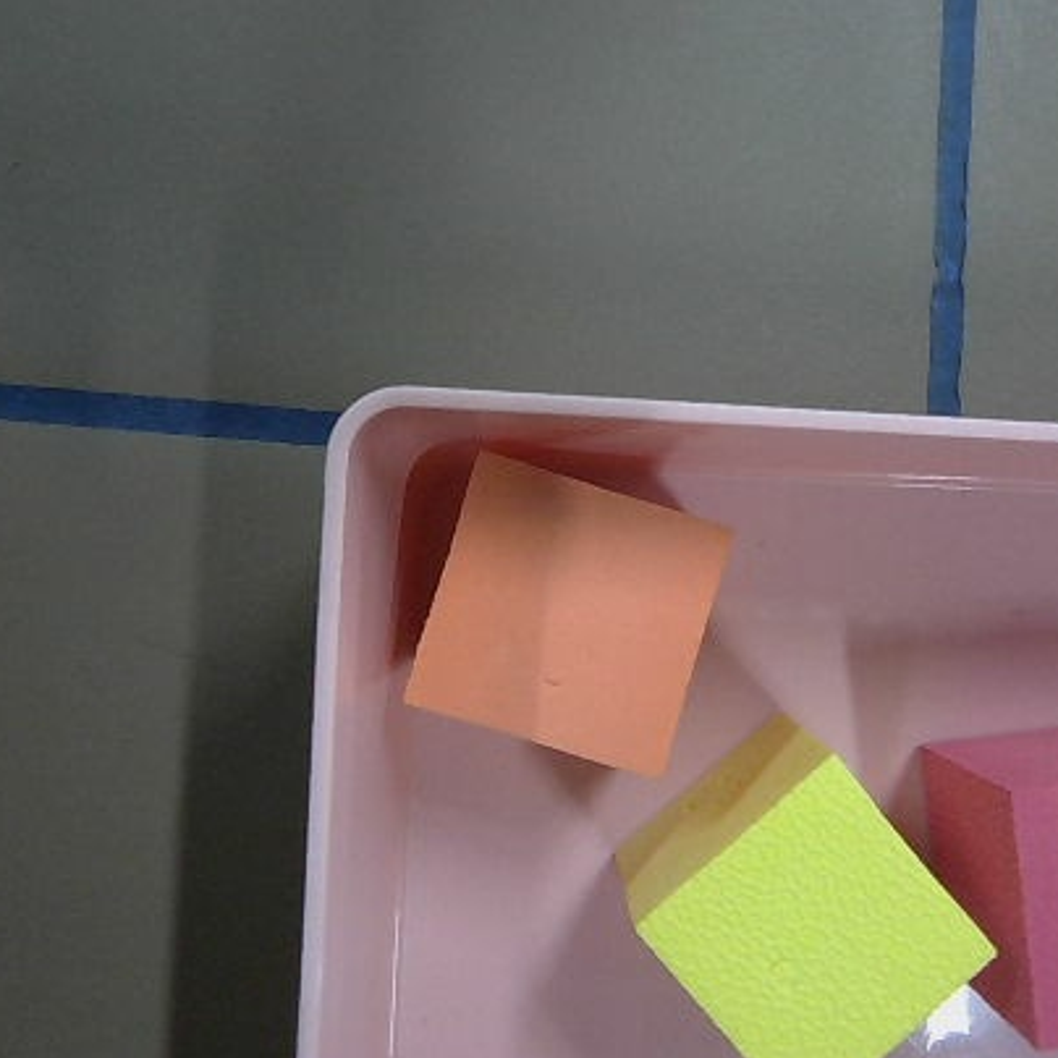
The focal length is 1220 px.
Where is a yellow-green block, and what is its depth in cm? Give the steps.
Pixel: (779, 894)
Opposite edges: (697, 998), (895, 830)
Size in pixels = sqrt((895 - 697)**2 + (998 - 830)**2) = 260 px
Actual size ~ 5.9 cm
Depth = focal length * actual size / size in pixels = 1220 * 5.9 / 260 = 27.7 cm
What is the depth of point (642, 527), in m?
0.288
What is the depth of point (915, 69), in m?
0.363
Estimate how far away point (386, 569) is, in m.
0.301
